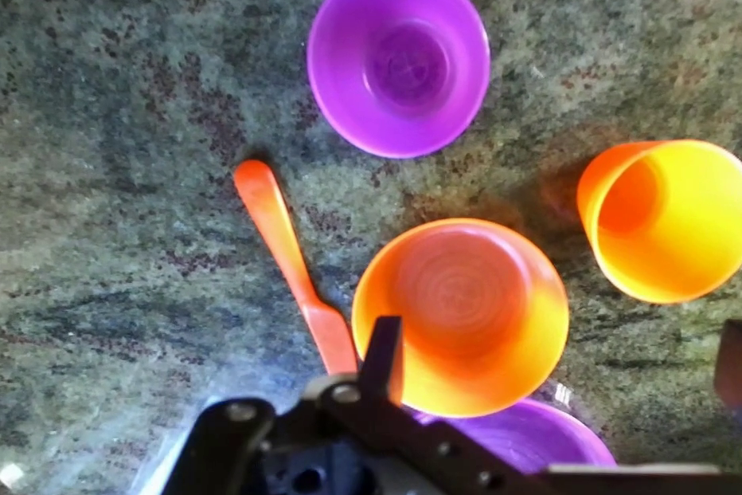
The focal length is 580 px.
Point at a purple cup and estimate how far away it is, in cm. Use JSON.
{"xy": [396, 49], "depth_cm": 31.8}
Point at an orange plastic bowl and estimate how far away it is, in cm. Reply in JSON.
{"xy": [460, 276], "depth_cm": 36.1}
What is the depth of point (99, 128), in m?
0.333
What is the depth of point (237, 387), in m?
0.388
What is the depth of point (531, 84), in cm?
32.8
